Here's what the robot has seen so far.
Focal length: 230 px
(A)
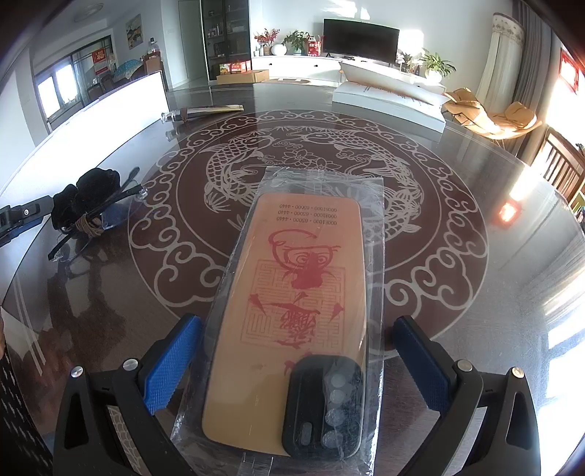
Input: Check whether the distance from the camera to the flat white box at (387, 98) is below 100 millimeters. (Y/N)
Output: N
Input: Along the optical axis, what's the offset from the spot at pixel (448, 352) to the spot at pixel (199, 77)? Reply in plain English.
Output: Taking the spot at pixel (448, 352) as the reference, the spot at pixel (199, 77) is farther away by 2852 millimeters.
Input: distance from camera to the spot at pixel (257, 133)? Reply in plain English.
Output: Relative to the camera, the spot at pixel (257, 133) sits at a depth of 240 millimeters.
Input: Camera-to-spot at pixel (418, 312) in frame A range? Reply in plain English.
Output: From where the picture was taken, the spot at pixel (418, 312) in frame A is about 114 millimeters away.
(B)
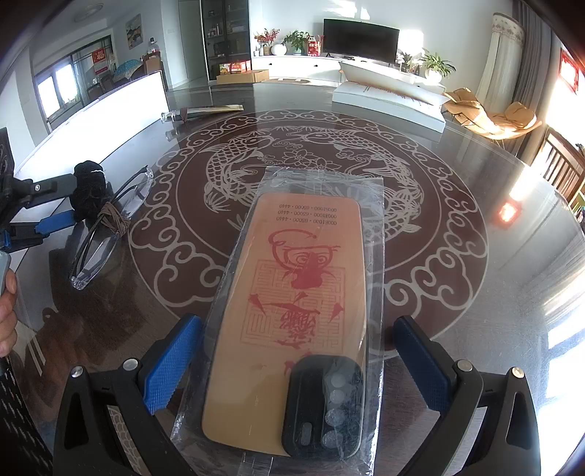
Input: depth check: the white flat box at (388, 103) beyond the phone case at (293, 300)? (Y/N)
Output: Y
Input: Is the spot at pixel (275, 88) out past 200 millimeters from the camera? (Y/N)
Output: Y
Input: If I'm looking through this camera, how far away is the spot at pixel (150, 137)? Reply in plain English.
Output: The z-distance from the camera to the spot at pixel (150, 137) is 266 millimeters.
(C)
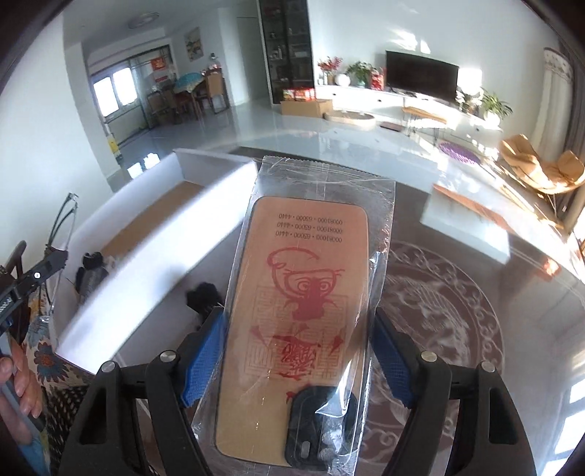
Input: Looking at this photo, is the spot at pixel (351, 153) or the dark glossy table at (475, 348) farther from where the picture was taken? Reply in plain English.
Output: In terms of distance to the camera, between the spot at pixel (351, 153) and the dark glossy table at (475, 348) the larger belongs to the spot at pixel (351, 153).
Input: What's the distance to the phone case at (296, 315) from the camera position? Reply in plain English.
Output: Along the camera's viewing axis, the phone case at (296, 315) is 101 millimeters out.
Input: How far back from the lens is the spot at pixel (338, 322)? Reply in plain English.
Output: The scene depth at the spot at pixel (338, 322) is 99 millimeters.
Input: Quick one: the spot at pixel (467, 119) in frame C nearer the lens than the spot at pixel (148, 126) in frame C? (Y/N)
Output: Y
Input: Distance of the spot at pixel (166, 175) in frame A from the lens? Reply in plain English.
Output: The distance from the camera to the spot at pixel (166, 175) in frame A is 195 millimeters.
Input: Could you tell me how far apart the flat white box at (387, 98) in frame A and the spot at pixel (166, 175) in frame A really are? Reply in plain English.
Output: The distance of the flat white box at (387, 98) in frame A from the spot at pixel (166, 175) in frame A is about 356 millimeters.
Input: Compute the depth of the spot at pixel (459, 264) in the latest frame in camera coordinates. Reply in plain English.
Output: Seen from the camera, the spot at pixel (459, 264) in the latest frame lies at a depth of 317 millimeters.
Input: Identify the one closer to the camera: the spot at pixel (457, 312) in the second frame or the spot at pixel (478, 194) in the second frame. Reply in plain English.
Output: Of the spot at pixel (457, 312) in the second frame and the spot at pixel (478, 194) in the second frame, the one in front from the camera's view is the spot at pixel (457, 312) in the second frame.
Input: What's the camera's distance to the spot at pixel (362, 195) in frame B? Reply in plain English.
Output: The camera sees the spot at pixel (362, 195) in frame B at a depth of 157 millimeters.
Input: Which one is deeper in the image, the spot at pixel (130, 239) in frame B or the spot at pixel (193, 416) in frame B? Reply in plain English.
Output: As for the spot at pixel (193, 416) in frame B and the spot at pixel (130, 239) in frame B, the farther away is the spot at pixel (130, 239) in frame B.
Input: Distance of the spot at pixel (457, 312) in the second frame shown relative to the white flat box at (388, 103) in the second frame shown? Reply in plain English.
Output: A straight line from the white flat box at (388, 103) in the second frame shown to the spot at pixel (457, 312) in the second frame shown would be 343 millimeters long.
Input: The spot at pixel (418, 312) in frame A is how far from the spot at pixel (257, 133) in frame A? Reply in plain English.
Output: The straight-line distance between the spot at pixel (257, 133) in frame A and the spot at pixel (418, 312) in frame A is 247 millimeters.
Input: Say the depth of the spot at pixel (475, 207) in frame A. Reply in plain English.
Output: The camera is separated from the spot at pixel (475, 207) in frame A by 171 millimeters.
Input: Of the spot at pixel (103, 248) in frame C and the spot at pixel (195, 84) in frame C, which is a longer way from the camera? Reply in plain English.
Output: Of the spot at pixel (103, 248) in frame C and the spot at pixel (195, 84) in frame C, the one farther from the camera is the spot at pixel (195, 84) in frame C.
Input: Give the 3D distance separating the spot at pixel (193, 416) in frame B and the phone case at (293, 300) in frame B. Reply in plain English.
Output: distance from the spot at pixel (193, 416) in frame B to the phone case at (293, 300) in frame B is roughly 74 millimeters
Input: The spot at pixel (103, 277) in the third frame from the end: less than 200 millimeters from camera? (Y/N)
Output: Y
